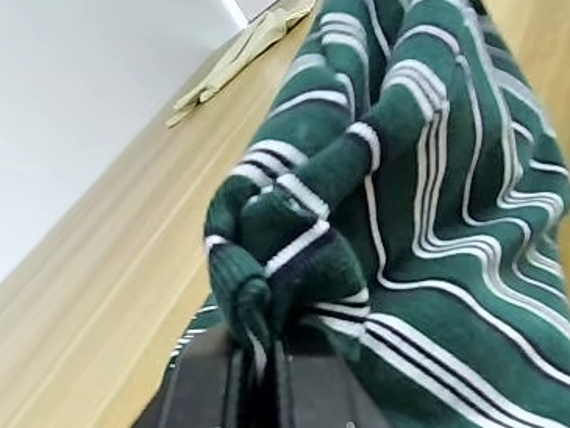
The spot at pixel column 44, row 188 vs the spot at pixel column 108, row 414, which is nearer the lens?
Answer:
The spot at pixel column 108, row 414
The spot at pixel column 128, row 233 vs the spot at pixel column 133, row 274, which is nearer the lens?
Answer:
The spot at pixel column 133, row 274
The spot at pixel column 188, row 217 vs the spot at pixel column 425, row 355, which is nearer the lens?
Answer:
The spot at pixel column 425, row 355
how about the spot at pixel column 58, row 416, is it farther than 70 cm from the camera
Answer:
No
